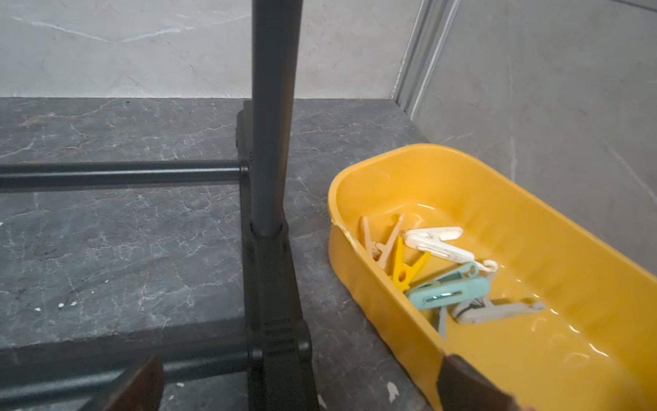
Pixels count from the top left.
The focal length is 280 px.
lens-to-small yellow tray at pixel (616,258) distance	0.216 metres.
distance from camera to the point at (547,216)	0.240 metres.
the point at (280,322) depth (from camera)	0.167 metres.
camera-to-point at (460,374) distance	0.092 metres.
